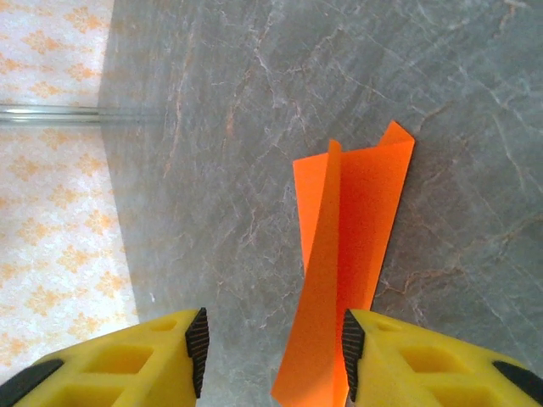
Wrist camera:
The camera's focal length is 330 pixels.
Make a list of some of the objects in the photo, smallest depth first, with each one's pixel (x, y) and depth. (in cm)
- orange folded paper: [348, 202], 16.6 cm
- metal rod: [9, 114], 69.1 cm

